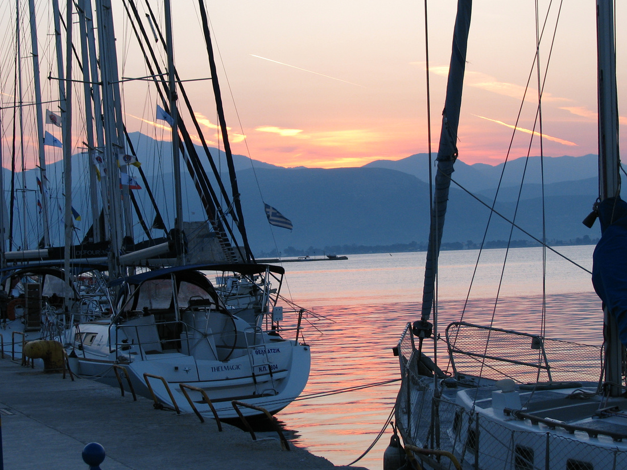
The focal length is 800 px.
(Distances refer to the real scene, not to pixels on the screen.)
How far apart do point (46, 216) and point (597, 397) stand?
32.4 m

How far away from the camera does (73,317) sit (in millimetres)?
19704

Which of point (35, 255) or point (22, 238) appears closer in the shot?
point (35, 255)

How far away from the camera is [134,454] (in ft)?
30.4

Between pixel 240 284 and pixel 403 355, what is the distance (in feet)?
68.2

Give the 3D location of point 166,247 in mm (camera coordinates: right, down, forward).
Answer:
(-3610, 303, 19734)

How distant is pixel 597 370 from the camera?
19.1 m

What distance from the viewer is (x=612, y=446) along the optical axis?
680 centimetres

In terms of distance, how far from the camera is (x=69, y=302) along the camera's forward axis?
22861 mm

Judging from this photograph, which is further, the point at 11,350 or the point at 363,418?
the point at 11,350

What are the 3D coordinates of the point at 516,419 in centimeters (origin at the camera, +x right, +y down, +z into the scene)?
(212, 192, 824)

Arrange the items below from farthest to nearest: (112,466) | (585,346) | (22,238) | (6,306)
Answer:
(22,238), (6,306), (585,346), (112,466)

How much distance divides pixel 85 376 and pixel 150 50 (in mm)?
11080

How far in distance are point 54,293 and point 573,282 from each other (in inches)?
2367

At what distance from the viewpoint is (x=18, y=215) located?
46739 mm

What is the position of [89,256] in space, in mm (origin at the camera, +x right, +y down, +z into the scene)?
(-6661, 654, 23914)

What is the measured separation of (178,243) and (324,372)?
800 cm

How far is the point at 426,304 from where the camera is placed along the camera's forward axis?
1166 cm

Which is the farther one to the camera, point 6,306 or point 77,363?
point 6,306

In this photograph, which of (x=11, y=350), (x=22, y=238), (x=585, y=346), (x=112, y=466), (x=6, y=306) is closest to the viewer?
(x=112, y=466)

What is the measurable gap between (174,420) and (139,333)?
17.8 ft

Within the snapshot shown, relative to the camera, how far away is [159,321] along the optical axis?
55.9 feet

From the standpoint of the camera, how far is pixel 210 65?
22.2 meters
